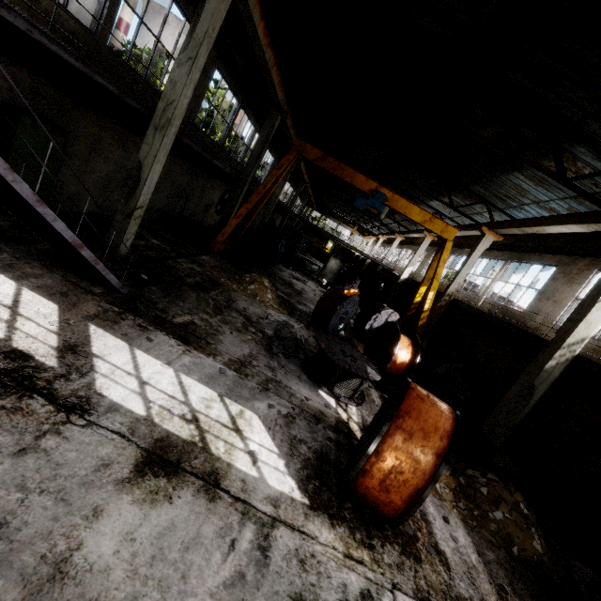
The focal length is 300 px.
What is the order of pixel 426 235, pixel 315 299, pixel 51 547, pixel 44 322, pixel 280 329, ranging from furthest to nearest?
pixel 426 235
pixel 315 299
pixel 280 329
pixel 44 322
pixel 51 547

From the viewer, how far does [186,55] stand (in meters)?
7.43

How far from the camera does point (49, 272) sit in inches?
246

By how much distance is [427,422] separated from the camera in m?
4.26

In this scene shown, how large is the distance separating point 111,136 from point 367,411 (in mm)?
11975

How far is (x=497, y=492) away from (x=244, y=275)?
34.1 ft

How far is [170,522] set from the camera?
3205mm

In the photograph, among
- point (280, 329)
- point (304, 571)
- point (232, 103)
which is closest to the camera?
point (304, 571)

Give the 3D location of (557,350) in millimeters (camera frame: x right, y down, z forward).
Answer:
(6978, 1365, 8164)

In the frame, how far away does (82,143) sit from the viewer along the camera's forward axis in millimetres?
9258

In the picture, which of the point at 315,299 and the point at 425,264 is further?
the point at 425,264

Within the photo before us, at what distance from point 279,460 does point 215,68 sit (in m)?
15.8

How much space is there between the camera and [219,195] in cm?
2114

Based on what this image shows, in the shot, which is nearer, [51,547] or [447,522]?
[51,547]

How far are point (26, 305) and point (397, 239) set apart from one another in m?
33.4

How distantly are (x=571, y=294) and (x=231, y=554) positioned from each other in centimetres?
1546

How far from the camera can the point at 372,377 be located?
7918mm

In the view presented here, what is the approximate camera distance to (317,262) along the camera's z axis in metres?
44.1

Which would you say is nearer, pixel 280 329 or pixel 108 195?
pixel 280 329

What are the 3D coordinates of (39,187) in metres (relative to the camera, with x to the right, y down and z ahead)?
(-7.09, -3.08, 8.17)

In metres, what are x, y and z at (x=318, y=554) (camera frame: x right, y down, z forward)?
(0.23, 3.16, 3.74)

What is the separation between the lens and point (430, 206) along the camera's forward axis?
23422 millimetres

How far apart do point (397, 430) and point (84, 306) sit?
6.01 m
